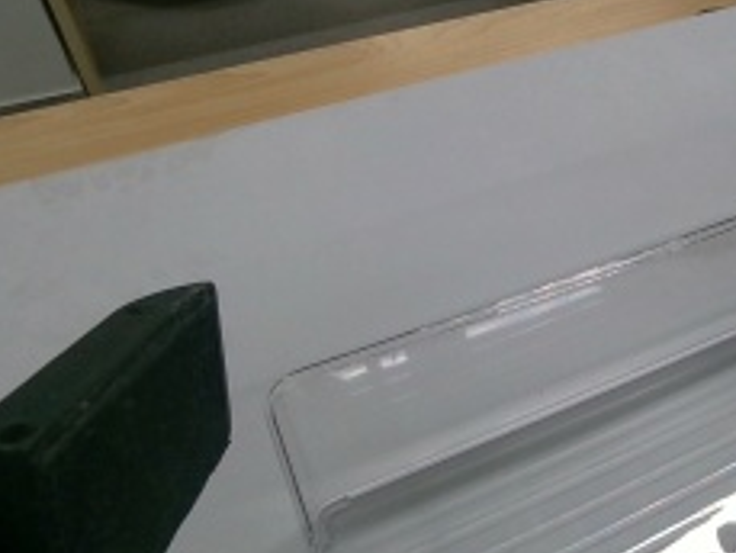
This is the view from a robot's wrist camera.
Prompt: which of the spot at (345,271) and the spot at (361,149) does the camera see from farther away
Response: The spot at (361,149), it's more distant.

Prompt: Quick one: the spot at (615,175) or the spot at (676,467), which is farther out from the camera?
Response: The spot at (615,175) is further.

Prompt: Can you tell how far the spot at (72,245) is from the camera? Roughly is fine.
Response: Its depth is about 340mm.

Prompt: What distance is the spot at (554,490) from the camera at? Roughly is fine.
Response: Approximately 239mm.

